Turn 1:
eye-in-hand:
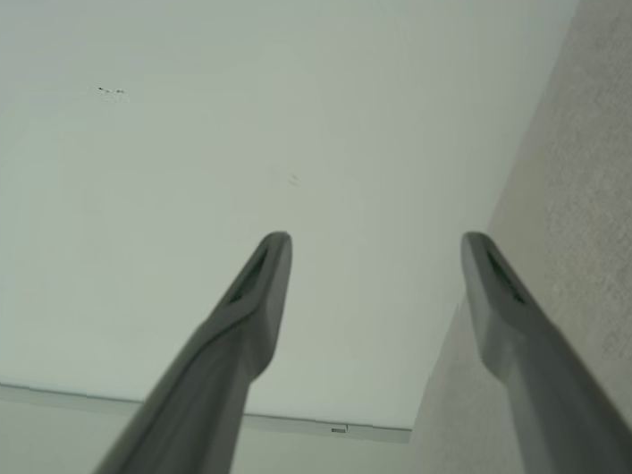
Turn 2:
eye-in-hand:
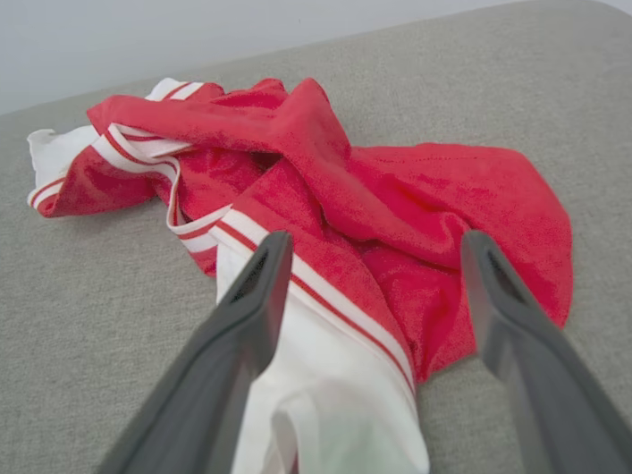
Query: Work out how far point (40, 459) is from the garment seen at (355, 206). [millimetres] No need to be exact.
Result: Around 182 mm
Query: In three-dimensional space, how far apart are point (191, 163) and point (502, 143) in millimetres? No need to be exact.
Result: Around 191 mm
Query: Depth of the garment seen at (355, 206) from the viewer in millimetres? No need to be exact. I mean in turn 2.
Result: Around 209 mm
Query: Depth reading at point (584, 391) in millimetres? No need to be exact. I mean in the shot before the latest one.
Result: Around 63 mm
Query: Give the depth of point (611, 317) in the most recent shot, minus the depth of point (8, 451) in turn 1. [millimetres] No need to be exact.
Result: -812 mm
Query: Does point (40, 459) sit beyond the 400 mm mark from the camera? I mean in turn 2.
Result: No
